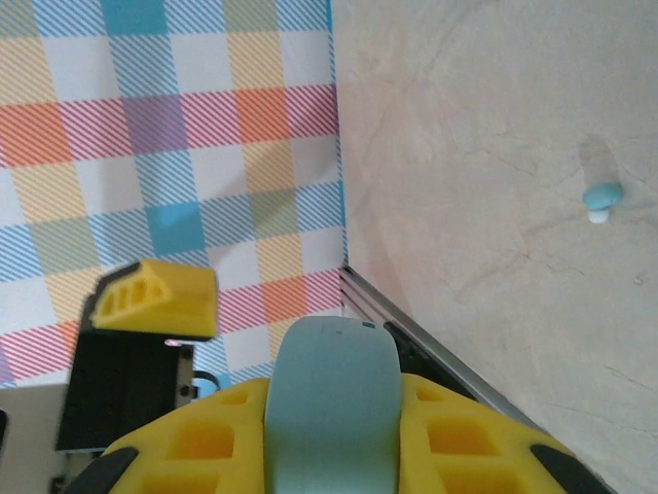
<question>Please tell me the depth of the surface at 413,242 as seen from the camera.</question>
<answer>About 51.0cm.</answer>
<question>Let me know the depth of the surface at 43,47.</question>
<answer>About 57.8cm from the camera.</answer>
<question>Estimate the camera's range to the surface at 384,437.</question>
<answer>About 6.5cm from the camera.</answer>
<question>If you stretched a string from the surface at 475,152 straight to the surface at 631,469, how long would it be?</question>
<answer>I'd say 26.8cm.</answer>
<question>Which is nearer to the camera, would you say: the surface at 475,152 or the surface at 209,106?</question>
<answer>The surface at 475,152 is the nearer one.</answer>
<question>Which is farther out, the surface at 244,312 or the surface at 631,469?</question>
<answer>The surface at 244,312 lies farther out.</answer>
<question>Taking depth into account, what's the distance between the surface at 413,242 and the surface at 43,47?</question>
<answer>It's about 59.4cm.</answer>
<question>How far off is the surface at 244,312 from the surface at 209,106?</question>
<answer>Best guess: 37.7cm.</answer>
